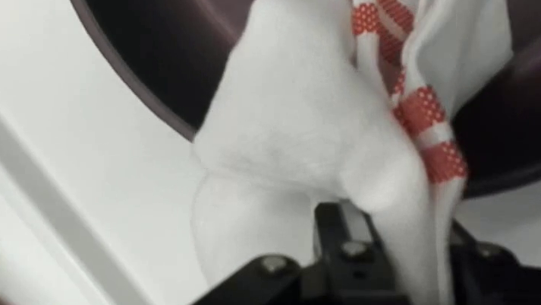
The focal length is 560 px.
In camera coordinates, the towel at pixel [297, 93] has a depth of 145 millimetres.
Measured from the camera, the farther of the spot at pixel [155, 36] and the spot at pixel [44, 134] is the spot at pixel [44, 134].
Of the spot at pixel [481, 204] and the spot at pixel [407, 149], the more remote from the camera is the spot at pixel [481, 204].
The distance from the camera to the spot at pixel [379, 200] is 138 millimetres.
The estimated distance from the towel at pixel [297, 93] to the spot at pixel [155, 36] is 154 millimetres.
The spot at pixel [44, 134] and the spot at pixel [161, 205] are 85 millimetres apart.
